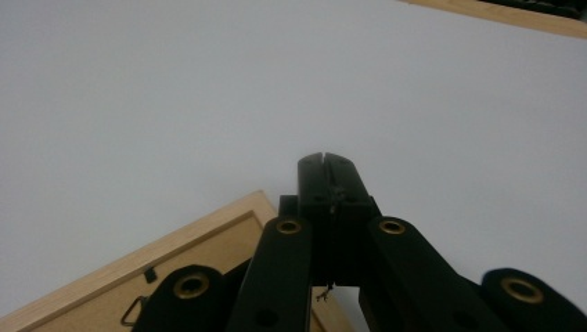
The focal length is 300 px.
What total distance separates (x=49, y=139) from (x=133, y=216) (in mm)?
103

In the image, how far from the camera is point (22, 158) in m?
0.21

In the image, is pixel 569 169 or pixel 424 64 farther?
pixel 424 64

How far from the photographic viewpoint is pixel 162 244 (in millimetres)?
135

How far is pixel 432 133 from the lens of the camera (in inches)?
8.69

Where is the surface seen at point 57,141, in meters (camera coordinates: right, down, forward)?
(-0.170, -0.017, 0.215)

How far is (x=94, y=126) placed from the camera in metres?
0.23

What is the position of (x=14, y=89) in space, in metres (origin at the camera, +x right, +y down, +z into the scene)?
(-0.235, -0.065, 0.252)

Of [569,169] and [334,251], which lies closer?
[334,251]

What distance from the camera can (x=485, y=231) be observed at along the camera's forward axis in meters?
0.17

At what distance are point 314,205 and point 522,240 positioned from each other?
0.16 meters

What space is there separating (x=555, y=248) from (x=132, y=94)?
309mm

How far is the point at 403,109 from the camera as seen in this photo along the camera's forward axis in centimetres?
23.7

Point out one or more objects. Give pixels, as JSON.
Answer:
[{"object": "small metal hanger clip", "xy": [133, 311]}]

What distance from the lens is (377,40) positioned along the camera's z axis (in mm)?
299

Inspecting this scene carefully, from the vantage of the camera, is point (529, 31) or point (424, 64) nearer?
point (424, 64)

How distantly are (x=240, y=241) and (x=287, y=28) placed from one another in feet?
0.82

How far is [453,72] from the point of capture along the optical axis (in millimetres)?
268
